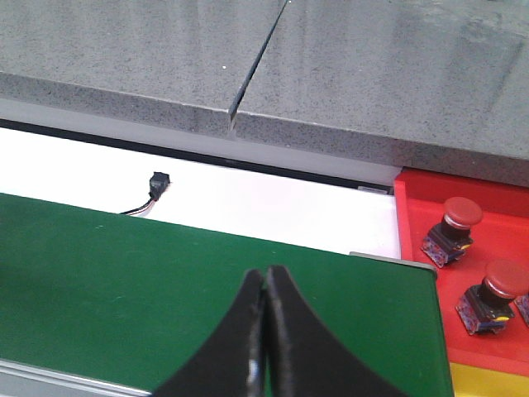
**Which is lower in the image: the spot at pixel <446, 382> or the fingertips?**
the spot at pixel <446, 382>

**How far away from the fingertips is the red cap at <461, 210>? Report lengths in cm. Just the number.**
35.7

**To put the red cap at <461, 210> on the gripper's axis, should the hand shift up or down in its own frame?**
down

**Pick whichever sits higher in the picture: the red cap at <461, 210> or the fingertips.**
the red cap at <461, 210>

